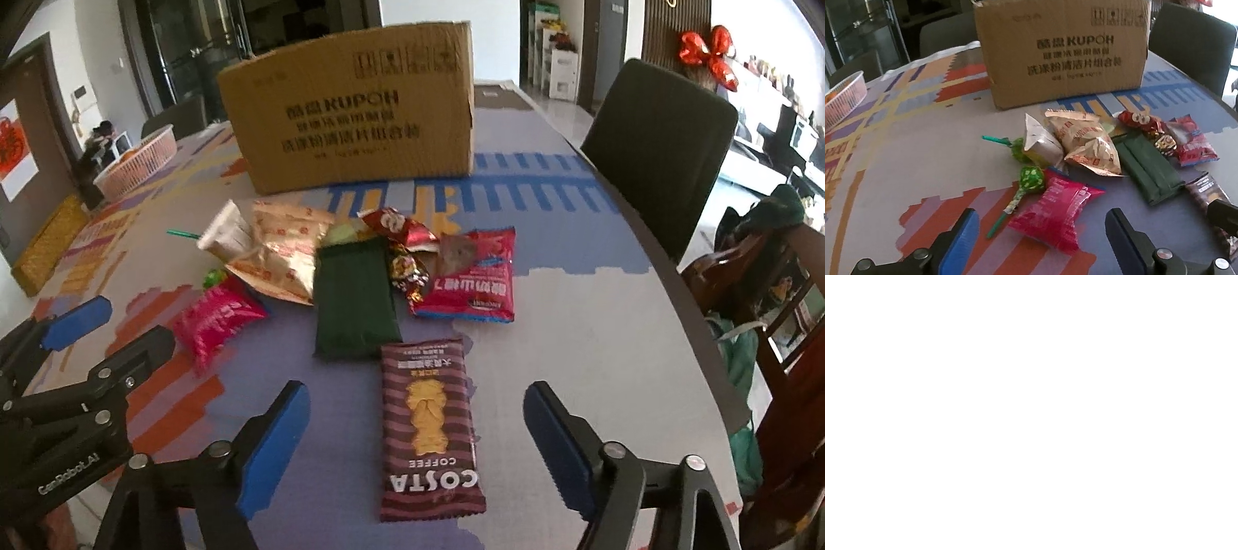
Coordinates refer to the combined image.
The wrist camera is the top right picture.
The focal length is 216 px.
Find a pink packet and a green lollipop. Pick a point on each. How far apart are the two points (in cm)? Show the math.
Pink packet: at (1055, 211), depth ≈ 15.2 cm
Green lollipop: at (1030, 180), depth ≈ 18.5 cm
Difference in the image plane ≈ 2.7 cm
Depth difference = 18.5 - 15.2 = 3.3 cm
Straight-line distance = sqrt(difference in the image plane^2 + depth difference^2) = sqrt(2.7^2 + 3.3^2) = 4.3 cm
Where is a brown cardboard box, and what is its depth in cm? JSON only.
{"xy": [1062, 46], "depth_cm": 24.6}
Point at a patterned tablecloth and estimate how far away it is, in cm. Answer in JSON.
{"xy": [869, 197], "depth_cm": 20.9}
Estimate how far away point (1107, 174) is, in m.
0.18
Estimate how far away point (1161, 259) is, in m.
0.07
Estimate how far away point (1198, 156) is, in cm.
19.3
